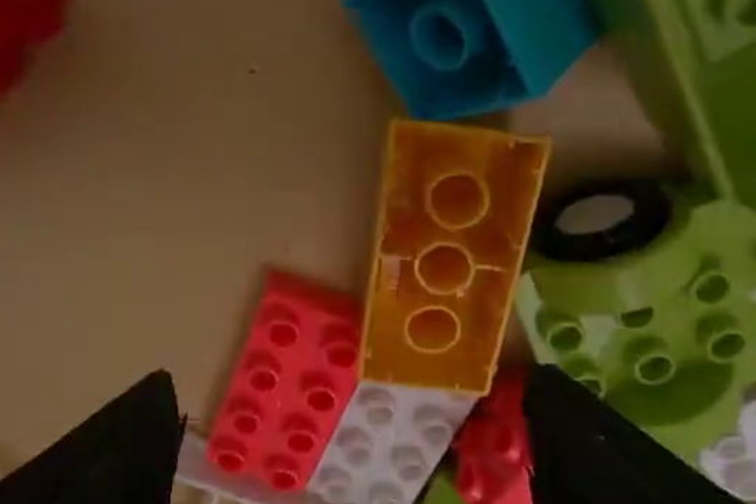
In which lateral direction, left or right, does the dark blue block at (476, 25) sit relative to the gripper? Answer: right
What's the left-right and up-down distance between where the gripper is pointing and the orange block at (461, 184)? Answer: right: 22 millimeters, up: 24 millimeters
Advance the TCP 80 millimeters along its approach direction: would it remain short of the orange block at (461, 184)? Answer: no
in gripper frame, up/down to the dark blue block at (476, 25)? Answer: up: 56 millimeters
